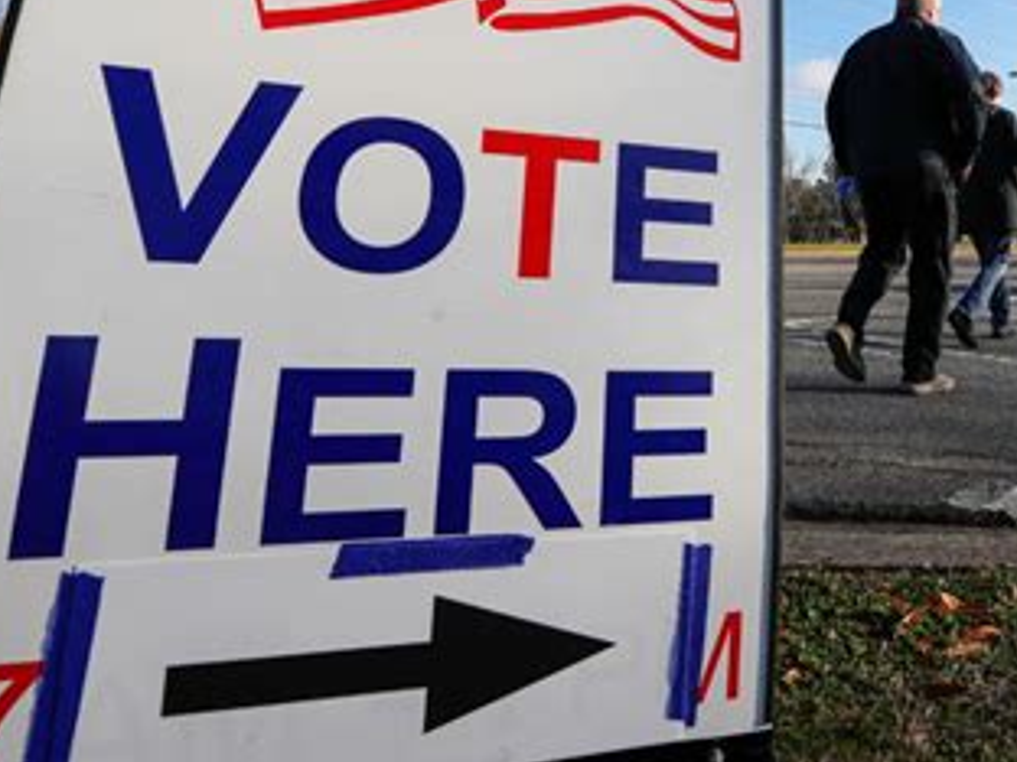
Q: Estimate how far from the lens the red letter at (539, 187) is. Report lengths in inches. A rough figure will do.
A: 40 in.
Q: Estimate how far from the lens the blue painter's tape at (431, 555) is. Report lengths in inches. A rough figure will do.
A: 37 in.
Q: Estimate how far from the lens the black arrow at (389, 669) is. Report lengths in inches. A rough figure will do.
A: 37 in.
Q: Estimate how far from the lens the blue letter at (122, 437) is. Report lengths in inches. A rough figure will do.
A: 34 in.
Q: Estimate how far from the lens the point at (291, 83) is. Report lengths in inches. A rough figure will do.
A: 37 in.
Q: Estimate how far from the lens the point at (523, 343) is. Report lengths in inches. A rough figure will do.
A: 39 in.
